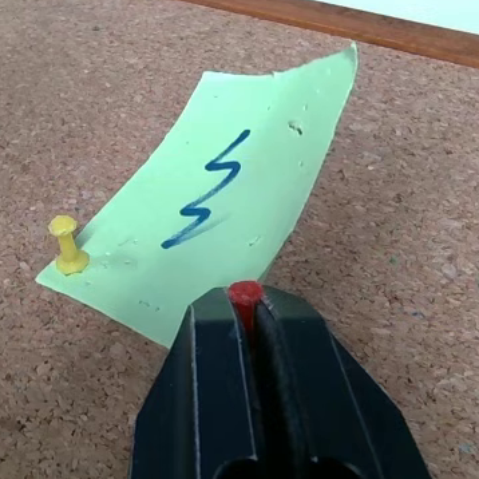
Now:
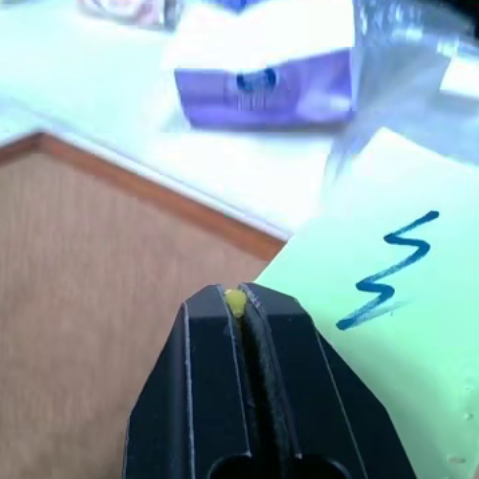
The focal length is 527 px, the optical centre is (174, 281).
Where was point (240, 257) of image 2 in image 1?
[140, 0]
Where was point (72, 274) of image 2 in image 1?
out of view
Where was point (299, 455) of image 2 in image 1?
on the gripper
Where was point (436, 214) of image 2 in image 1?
moved
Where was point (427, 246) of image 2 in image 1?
moved
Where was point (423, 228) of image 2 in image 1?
moved
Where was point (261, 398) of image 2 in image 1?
on the gripper
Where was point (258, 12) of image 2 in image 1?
out of view
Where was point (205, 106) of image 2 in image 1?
out of view
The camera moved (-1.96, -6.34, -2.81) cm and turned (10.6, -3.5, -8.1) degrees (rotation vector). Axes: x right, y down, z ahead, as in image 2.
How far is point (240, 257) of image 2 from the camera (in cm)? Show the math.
Match in image 1: (140, 0)
Lens distortion: small
Corrected for the turn = (140, 0) rotated by (-10.6, 3.5, 8.1) degrees = (204, 115)
Parallax in y = 115 − 257 = -142 px
Pixels from centre = 115 − 281 = -166 px
Depth = (focal length × move down − pixels from centre × move ahead) ÷ parallax = (527 × (-6.34) − (-166) × (-2.81)) ÷ (-142) = (-3341.18 − 466.46) ÷ (-142) = -3807.64 ÷ (-142) = 26.8 cm
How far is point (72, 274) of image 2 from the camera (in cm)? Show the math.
Match in image 1: out of view, so can't triangulate
Estimated depth ≈ 24.9 cm
